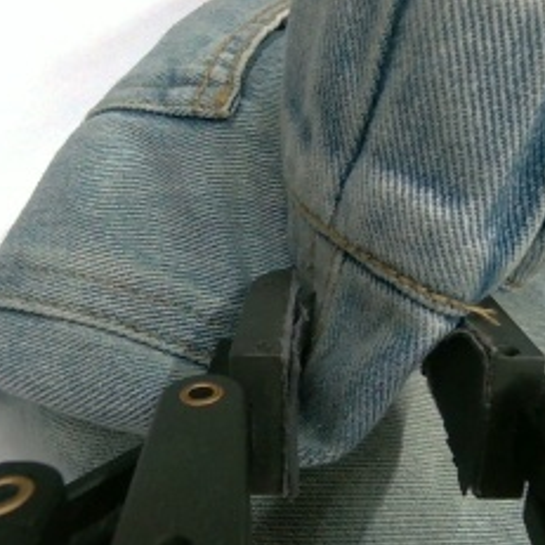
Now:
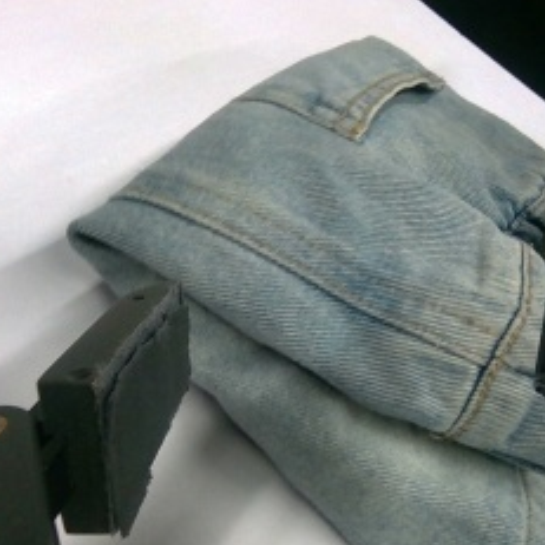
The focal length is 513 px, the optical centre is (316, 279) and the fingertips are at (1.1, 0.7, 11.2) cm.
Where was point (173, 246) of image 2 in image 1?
[21, 359]
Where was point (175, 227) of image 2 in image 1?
[22, 331]
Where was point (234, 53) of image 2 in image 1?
[108, 40]
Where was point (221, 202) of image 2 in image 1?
[74, 281]
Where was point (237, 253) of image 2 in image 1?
[104, 341]
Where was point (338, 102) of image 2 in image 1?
[195, 70]
